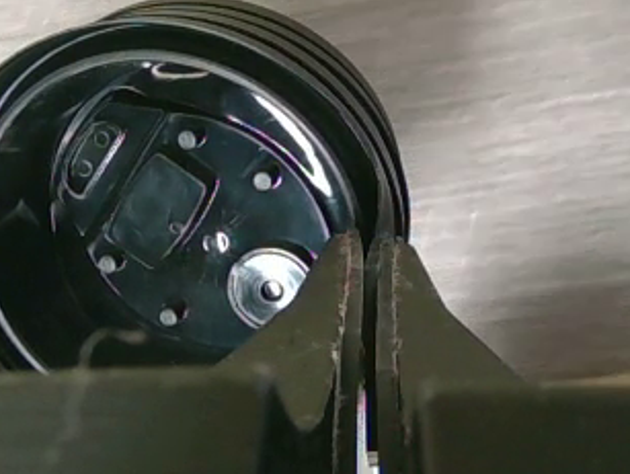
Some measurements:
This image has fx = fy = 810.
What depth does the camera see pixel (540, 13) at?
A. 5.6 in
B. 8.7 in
B
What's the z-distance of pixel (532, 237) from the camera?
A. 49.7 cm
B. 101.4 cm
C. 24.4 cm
C
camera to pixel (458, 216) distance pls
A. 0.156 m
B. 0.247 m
B
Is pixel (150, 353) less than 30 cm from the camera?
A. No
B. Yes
B
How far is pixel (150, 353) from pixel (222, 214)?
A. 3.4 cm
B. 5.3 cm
A
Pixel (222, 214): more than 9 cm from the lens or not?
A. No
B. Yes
B
